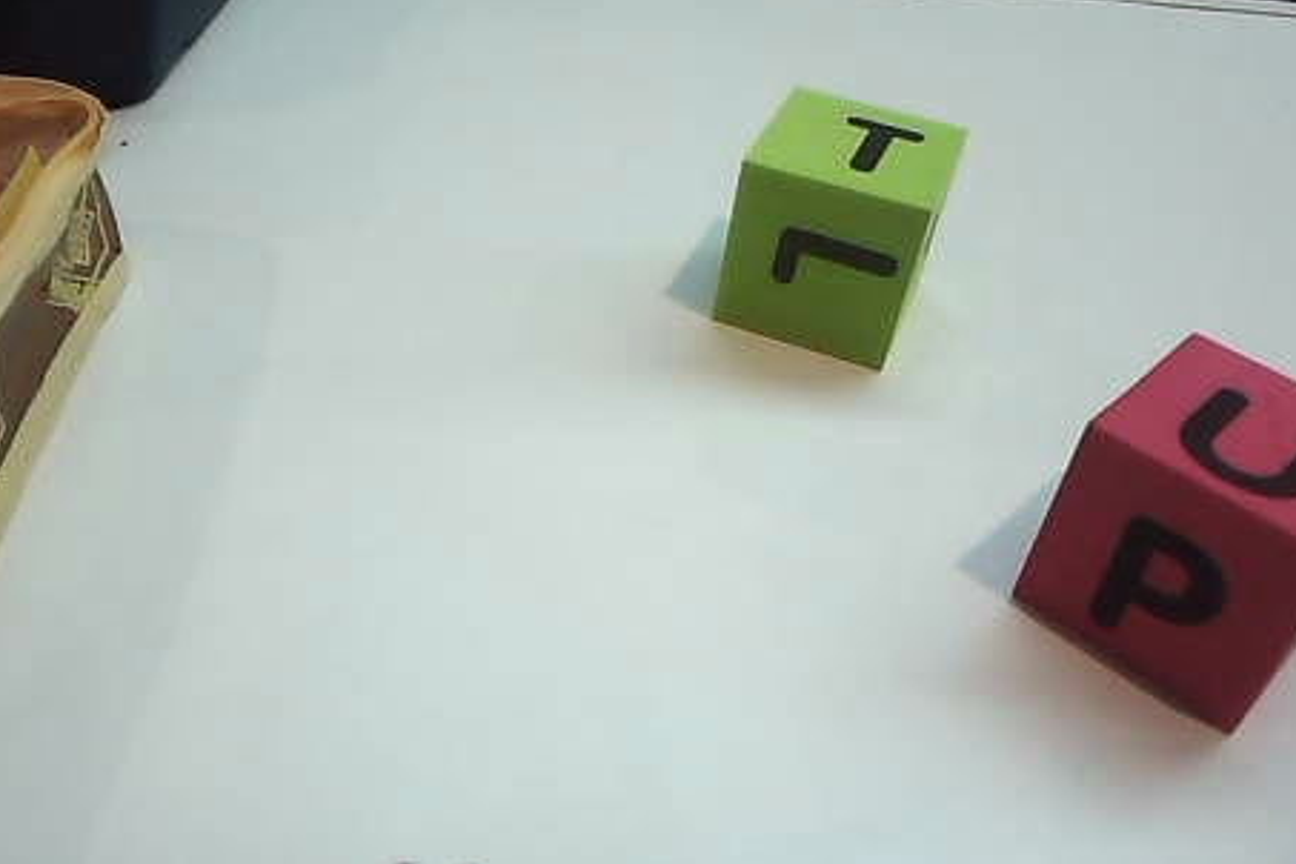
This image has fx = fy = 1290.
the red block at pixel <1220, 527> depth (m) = 0.25
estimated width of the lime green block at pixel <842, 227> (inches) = 2
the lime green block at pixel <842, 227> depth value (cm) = 33
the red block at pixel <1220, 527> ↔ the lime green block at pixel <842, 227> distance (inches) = 5
